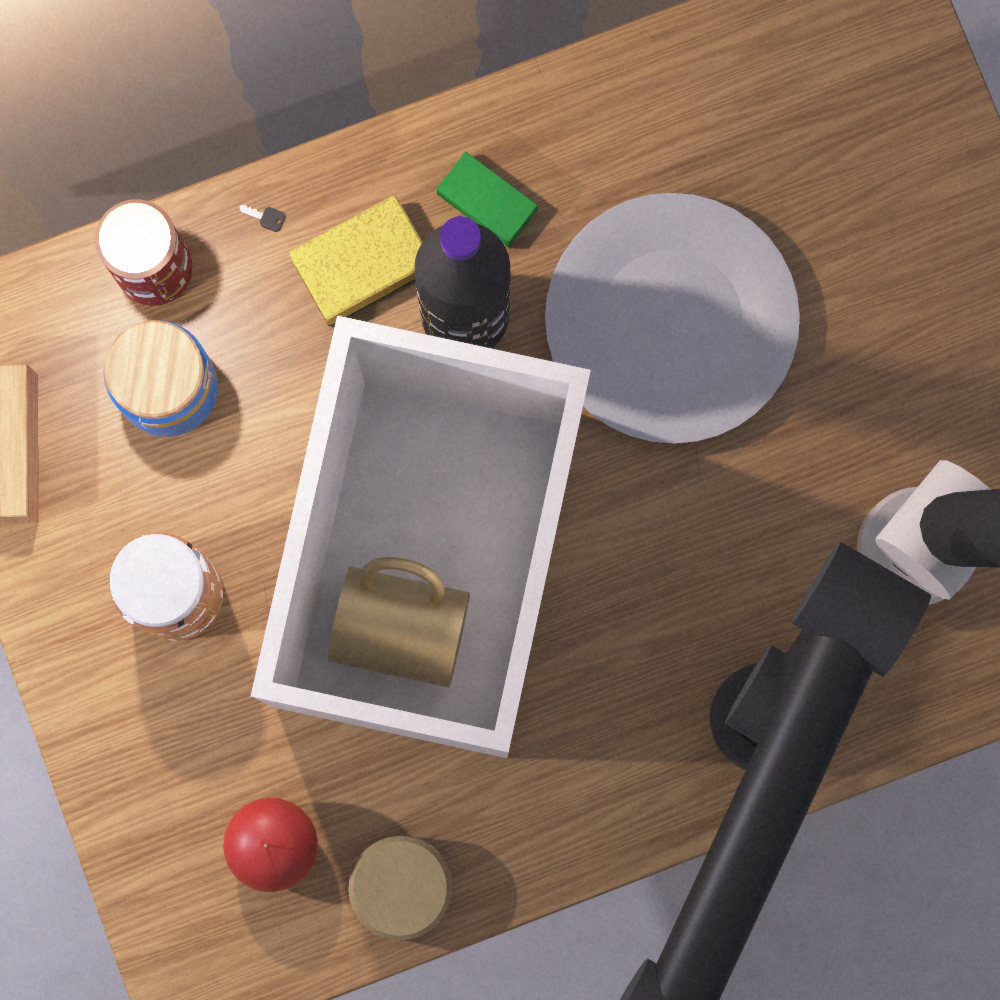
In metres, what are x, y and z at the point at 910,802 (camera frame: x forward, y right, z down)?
(2.774, 0.445, 0.328)

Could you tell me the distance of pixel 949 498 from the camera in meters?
1.96

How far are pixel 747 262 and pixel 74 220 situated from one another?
0.73 metres

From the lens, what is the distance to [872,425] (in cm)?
218.9

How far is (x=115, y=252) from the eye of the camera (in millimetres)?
2082

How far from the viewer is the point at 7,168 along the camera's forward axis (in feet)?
7.57

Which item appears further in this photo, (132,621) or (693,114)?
(693,114)

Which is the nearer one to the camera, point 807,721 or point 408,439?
point 807,721

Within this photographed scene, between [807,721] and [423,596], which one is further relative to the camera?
[423,596]

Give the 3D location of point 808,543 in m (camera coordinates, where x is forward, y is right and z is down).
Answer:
(2.177, 0.262, 0.037)

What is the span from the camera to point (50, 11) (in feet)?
6.48

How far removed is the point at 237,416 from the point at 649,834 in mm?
498

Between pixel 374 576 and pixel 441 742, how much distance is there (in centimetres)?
14.7

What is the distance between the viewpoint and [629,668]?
2163 mm

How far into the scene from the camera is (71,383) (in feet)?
7.19

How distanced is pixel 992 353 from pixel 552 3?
1.856ft

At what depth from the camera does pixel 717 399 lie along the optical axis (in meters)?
2.18
